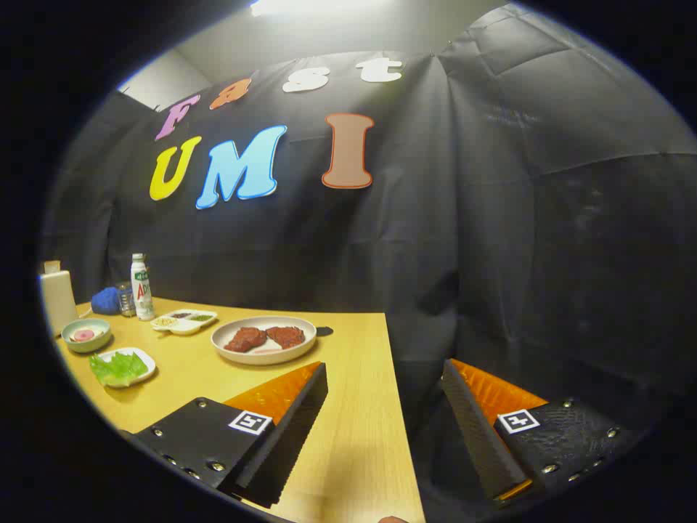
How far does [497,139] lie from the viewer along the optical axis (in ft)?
1.453

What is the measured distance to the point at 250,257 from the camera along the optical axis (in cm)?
67.0

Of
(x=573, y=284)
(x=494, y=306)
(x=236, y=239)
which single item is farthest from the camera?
(x=236, y=239)

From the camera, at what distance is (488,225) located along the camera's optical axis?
51.2 cm

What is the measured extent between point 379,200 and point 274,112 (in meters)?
0.541

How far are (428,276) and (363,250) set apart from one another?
7.39 inches

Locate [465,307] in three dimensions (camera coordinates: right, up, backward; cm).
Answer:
(31.5, -14.5, -58.1)

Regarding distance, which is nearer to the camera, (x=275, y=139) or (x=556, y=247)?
(x=556, y=247)

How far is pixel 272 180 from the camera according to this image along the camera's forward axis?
25.41 inches

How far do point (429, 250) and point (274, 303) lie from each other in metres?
0.469

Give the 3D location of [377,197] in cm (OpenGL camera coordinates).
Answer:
(7.2, 19.8, -61.4)

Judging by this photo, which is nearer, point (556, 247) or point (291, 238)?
point (556, 247)

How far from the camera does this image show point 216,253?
68.6 centimetres

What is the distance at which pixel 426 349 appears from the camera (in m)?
0.596

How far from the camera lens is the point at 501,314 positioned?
0.490 meters

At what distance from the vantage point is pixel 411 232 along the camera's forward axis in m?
0.597

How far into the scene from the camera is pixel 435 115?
505 millimetres

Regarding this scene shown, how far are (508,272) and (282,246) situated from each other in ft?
2.000

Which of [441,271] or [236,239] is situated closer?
[441,271]

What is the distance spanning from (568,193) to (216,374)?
851 millimetres

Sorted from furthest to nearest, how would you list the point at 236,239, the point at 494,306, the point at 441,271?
1. the point at 236,239
2. the point at 441,271
3. the point at 494,306

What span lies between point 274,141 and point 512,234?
762 millimetres

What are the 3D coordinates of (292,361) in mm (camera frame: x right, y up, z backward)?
(-96, -180, -344)
